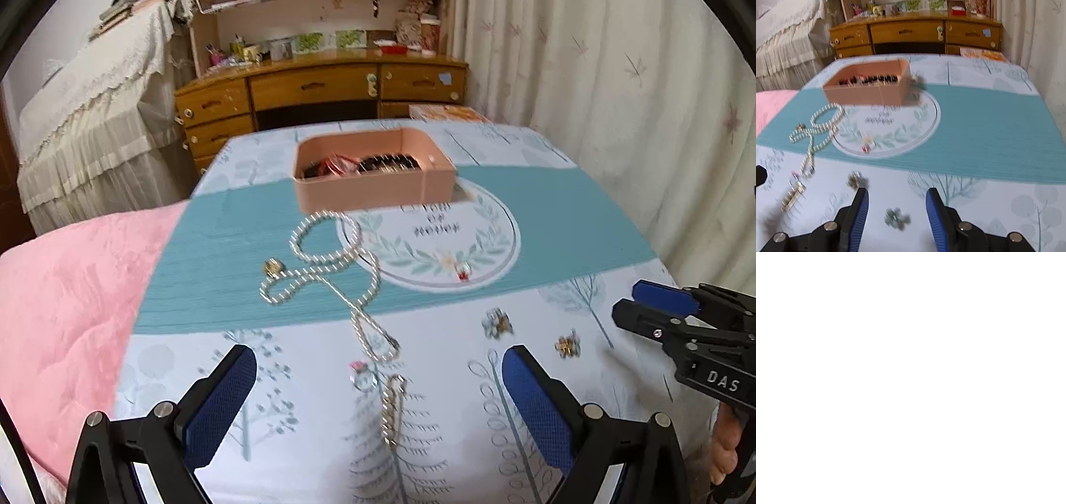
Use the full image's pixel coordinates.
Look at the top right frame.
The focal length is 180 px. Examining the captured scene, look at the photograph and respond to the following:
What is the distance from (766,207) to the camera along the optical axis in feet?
0.59

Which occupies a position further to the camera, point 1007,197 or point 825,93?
point 825,93

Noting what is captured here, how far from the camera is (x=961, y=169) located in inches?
8.51

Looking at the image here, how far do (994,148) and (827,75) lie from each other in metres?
0.52

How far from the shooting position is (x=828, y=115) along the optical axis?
0.34 metres

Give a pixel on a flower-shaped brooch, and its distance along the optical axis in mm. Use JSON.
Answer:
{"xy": [896, 217], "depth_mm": 174}

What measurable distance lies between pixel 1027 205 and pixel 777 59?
1.91 m

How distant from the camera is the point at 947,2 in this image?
1.22m

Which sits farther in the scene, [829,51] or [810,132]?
[829,51]

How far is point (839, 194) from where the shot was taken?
200 mm

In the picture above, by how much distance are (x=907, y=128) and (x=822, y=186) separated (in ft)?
0.52

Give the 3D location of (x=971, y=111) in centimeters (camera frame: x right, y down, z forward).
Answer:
(10.9, -2.7, 30.2)

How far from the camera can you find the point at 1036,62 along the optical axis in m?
0.49

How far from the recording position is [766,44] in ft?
4.01

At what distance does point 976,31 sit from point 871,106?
0.90 meters

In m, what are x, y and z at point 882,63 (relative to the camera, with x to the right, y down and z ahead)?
(-0.066, -0.155, 0.407)

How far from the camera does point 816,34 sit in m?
1.11

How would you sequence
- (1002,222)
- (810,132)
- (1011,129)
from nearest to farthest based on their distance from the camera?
(1002,222) → (1011,129) → (810,132)
